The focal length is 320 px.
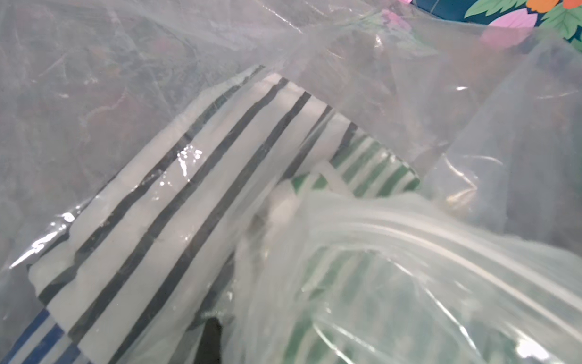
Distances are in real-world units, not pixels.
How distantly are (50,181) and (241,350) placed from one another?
14.5cm

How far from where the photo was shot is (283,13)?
10.70 inches

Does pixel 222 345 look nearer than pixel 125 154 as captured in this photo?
Yes

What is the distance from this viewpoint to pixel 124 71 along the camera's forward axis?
192 mm

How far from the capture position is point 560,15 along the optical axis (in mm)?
358

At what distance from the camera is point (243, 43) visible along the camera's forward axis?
241 mm

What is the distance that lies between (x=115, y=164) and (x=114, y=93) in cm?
4.7

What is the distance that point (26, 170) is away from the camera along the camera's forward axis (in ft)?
0.500

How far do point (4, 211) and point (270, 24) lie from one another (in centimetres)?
22.6

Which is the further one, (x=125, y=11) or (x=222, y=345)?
(x=125, y=11)

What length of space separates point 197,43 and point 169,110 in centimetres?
6.1

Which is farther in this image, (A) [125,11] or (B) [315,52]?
(B) [315,52]

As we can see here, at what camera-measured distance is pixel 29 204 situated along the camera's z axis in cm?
14.8

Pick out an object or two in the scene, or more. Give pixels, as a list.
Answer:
- black-striped garment (181,211)

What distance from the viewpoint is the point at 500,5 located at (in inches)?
14.10

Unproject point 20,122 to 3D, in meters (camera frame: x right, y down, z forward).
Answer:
(-0.158, -0.032, 0.158)

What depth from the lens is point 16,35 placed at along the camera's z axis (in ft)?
0.561

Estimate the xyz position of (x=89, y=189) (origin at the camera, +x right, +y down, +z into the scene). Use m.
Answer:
(-0.114, 0.004, 0.162)
